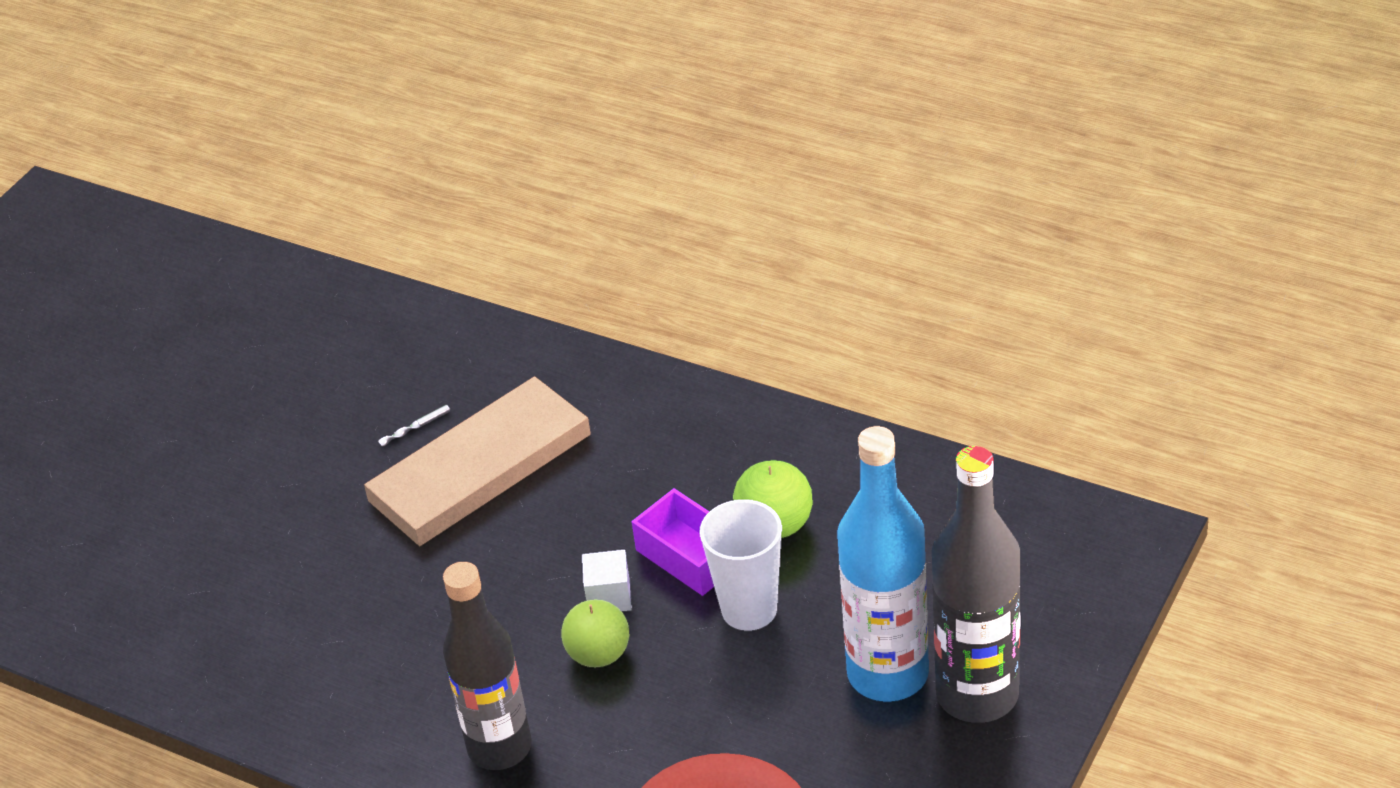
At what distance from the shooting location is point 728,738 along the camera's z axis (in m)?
2.234

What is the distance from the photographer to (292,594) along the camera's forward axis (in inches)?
94.82

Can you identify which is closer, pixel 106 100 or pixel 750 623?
pixel 750 623

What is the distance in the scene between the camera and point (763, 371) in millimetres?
3678

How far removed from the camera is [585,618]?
2276 mm

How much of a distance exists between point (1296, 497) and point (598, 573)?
140.8 cm

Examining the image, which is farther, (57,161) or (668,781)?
(57,161)

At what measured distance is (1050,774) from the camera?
2.174 metres

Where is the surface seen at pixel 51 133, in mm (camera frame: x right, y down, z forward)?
(-1125, -452, 4267)

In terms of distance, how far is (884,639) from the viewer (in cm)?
218.9

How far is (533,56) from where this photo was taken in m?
4.310

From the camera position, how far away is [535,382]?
8.404ft

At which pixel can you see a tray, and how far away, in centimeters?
(675,539), 241.4 centimeters

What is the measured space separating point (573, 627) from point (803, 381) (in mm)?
1424

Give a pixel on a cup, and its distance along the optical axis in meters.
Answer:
(744, 561), 2.242 meters

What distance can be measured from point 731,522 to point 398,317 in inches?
22.33

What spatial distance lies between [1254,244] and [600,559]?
1767 mm

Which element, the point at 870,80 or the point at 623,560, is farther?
the point at 870,80

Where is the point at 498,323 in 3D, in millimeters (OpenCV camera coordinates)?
(-219, -77, 2672)
